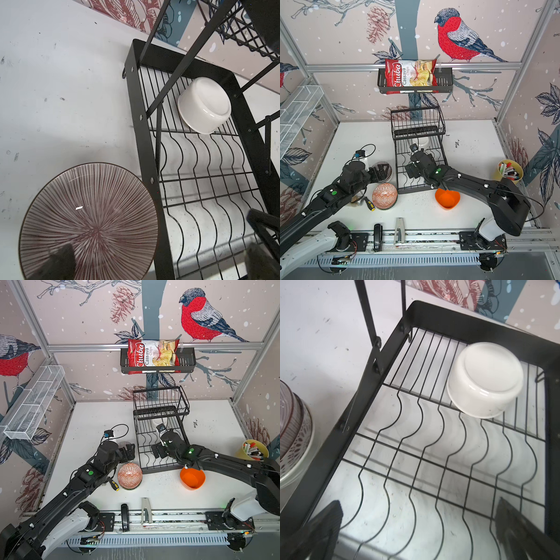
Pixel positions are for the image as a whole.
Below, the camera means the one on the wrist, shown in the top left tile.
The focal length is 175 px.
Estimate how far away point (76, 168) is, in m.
0.168
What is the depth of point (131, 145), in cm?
31.2
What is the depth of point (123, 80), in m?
0.366
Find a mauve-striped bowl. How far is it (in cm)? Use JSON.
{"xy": [89, 231], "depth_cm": 19.1}
